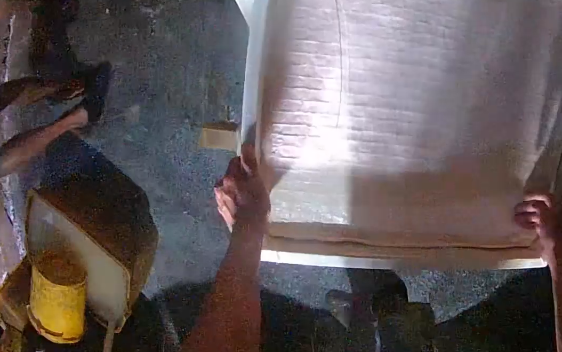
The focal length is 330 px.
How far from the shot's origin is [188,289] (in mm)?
1315

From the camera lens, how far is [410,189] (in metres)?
0.499

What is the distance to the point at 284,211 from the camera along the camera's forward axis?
0.534 meters

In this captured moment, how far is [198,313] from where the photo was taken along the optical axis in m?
1.351

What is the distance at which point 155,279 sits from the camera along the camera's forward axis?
4.307 feet

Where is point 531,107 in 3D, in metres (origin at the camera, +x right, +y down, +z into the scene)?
(0.408, -0.117, 0.421)

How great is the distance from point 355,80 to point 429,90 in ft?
0.378

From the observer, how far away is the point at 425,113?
46.2cm

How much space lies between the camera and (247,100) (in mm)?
447

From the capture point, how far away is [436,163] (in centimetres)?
48.0

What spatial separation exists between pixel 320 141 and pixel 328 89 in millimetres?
80

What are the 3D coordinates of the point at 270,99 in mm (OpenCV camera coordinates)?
(-18, -112, 483)

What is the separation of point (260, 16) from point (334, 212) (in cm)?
32.0

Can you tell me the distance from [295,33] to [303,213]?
0.280 meters

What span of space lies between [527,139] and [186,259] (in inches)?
47.97

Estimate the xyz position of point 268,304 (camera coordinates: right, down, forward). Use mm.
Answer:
(-71, 512, 1261)

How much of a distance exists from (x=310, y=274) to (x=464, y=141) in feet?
2.850

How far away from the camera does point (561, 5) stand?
346 millimetres
